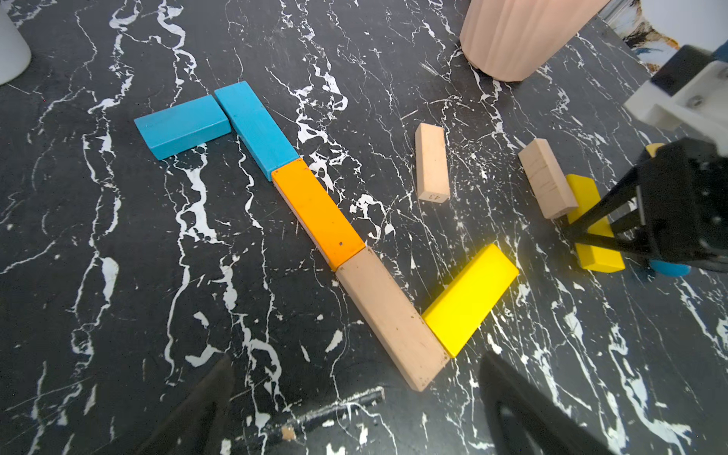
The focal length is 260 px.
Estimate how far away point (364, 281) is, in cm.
17.8
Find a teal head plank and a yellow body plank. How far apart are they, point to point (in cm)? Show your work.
Teal head plank: at (182, 126), depth ≈ 19.9 cm
Yellow body plank: at (468, 300), depth ≈ 18.5 cm
Offset across the image ≈ 24.9 cm
Depth offset = 19.9 - 18.5 = 1.4 cm
Straight-line distance = sqrt(offset across the image^2 + depth offset^2) = sqrt(24.9^2 + 1.4^2) = 24.9 cm
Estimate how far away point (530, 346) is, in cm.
19.7
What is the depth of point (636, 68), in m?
0.421
